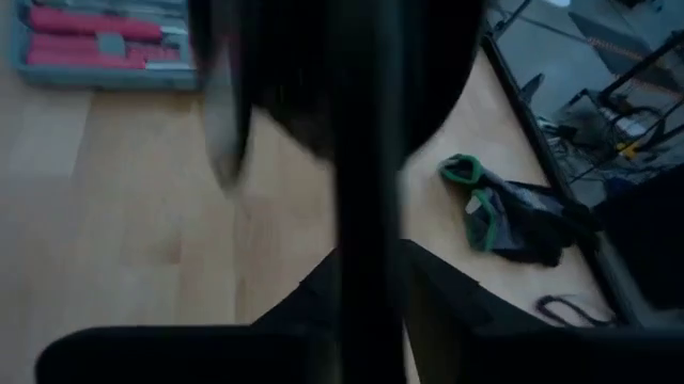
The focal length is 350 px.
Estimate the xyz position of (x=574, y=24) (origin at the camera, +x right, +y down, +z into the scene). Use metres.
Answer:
(2.485, -1.853, 3.727)

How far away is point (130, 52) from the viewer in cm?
34.6

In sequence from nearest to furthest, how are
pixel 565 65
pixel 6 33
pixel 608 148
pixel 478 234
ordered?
pixel 6 33 < pixel 478 234 < pixel 608 148 < pixel 565 65

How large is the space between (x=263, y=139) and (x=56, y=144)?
0.180 m

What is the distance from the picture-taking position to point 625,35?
13.666ft

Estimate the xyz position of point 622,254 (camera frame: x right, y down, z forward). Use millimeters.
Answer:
(1541, 334, 1910)

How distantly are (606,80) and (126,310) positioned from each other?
4129mm

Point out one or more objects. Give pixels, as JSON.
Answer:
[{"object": "blurred dark mass", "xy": [342, 75]}]

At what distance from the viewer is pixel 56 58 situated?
308 millimetres

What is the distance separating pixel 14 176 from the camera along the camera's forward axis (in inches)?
10.57

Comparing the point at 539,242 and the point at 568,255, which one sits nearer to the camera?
the point at 539,242

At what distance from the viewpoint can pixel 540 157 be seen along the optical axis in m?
0.576

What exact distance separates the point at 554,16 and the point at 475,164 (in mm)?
4227

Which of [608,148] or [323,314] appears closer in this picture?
[323,314]

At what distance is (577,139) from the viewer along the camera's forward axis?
2.434 metres

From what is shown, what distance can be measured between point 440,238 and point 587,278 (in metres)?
0.239

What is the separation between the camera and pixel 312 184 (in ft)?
1.231

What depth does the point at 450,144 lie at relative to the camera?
0.505 m
